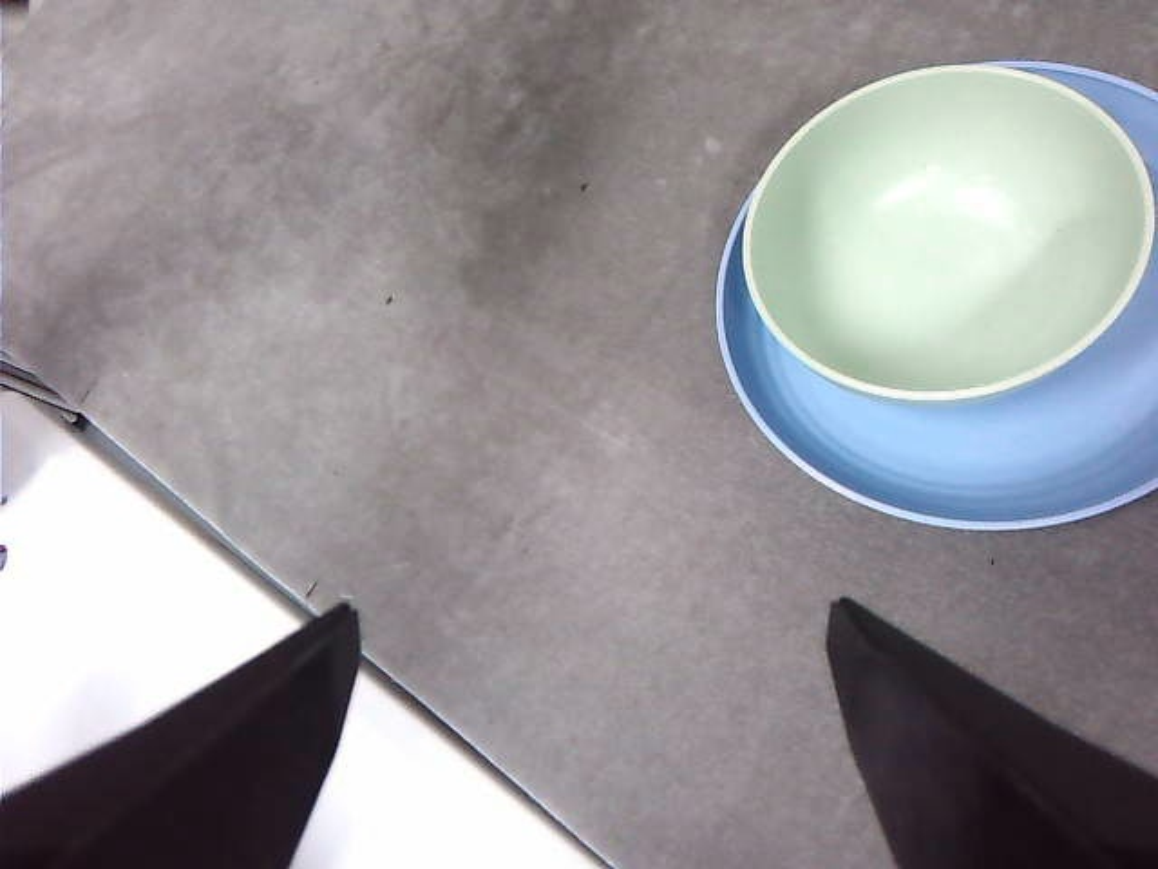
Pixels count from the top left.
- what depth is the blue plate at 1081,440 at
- About 30.9 cm.
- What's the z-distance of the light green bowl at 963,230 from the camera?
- About 35.6 cm.
